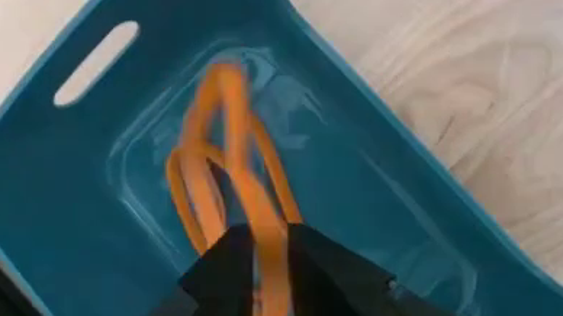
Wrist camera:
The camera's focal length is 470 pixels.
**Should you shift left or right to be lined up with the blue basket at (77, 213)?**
Left.

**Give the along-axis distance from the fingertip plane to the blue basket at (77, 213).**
1.7in.

